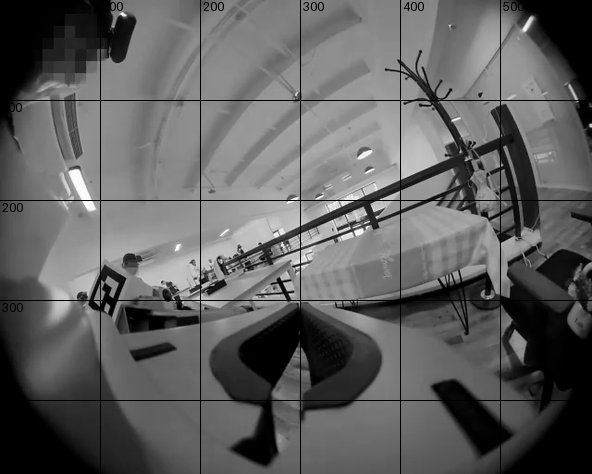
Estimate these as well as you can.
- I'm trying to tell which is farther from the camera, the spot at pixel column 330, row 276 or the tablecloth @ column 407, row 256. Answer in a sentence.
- I'd go with the spot at pixel column 330, row 276.
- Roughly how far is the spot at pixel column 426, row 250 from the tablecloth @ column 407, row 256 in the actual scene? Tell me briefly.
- About 8.5 cm.
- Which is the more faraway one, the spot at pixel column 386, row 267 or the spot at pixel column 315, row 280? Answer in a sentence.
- It's the spot at pixel column 315, row 280.
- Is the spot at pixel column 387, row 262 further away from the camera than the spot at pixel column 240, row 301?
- No
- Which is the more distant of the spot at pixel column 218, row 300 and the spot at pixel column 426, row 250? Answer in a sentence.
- That would be the spot at pixel column 218, row 300.
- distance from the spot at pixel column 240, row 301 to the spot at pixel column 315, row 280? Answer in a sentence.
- It's about 60.2 cm.
